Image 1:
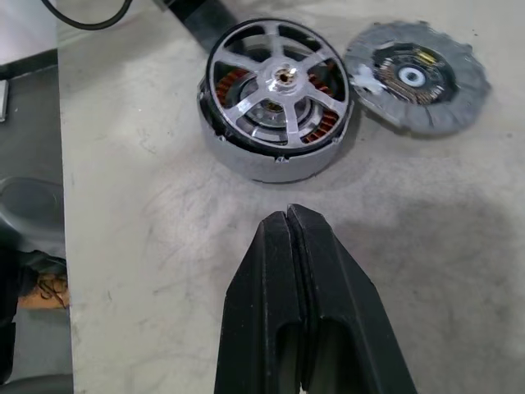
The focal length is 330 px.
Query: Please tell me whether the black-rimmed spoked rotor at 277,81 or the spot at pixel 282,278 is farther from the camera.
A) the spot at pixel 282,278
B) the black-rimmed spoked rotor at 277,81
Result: B
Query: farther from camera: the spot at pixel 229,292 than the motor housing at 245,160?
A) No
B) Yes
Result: A
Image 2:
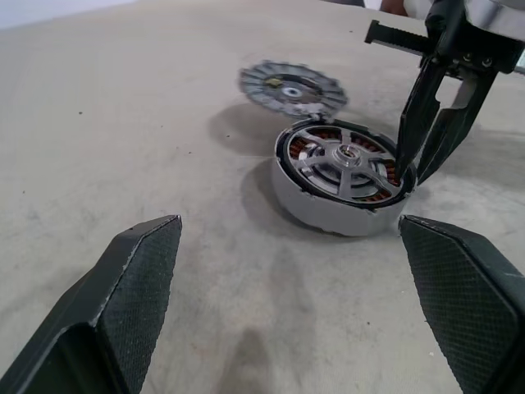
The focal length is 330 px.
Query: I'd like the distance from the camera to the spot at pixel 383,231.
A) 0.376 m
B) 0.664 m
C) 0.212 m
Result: C
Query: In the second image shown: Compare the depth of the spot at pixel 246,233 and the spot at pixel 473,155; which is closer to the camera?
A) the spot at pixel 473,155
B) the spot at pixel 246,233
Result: B
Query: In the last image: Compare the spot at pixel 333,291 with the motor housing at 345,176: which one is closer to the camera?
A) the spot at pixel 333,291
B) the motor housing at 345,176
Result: A
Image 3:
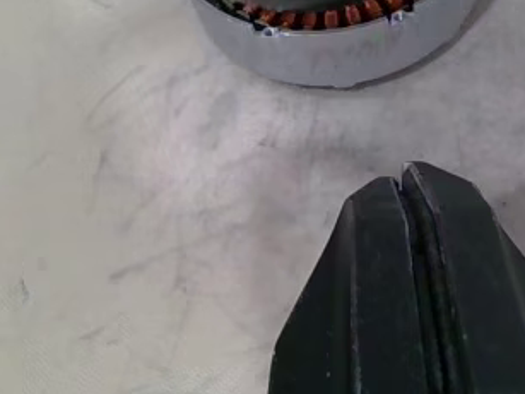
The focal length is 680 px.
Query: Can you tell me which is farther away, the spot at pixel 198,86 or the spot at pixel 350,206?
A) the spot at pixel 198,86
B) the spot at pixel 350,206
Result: A
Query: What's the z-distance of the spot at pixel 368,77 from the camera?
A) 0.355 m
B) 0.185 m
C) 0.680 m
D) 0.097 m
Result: B
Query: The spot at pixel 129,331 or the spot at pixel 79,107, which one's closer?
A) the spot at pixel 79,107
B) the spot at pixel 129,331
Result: B
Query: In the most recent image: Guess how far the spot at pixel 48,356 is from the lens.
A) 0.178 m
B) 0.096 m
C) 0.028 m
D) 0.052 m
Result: A
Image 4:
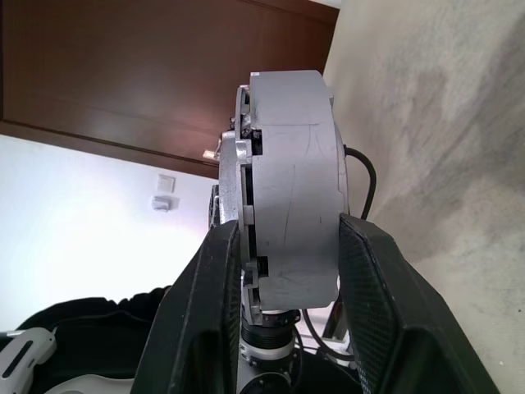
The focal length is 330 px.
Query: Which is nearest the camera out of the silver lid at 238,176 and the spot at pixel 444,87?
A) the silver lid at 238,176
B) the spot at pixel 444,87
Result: A
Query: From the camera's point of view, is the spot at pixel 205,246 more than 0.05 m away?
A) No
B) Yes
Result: B
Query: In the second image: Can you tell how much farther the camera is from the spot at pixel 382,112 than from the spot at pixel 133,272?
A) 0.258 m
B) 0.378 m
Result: A
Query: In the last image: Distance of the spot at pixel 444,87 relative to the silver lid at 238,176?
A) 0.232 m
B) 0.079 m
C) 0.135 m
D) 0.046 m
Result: A
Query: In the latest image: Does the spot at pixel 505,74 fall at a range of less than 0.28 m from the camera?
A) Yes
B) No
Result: A
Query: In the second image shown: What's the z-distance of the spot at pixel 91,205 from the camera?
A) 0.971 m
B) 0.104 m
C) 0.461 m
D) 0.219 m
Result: D
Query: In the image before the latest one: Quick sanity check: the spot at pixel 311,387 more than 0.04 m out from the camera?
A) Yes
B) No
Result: A
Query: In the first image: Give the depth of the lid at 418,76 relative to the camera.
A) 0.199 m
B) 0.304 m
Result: A
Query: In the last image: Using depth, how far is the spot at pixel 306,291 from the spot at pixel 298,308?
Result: 0.008 m
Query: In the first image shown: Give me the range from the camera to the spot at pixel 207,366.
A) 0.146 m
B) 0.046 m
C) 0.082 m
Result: A
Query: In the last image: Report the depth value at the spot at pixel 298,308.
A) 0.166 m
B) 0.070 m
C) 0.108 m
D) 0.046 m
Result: C
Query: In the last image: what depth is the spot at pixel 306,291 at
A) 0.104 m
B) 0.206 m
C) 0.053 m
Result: A
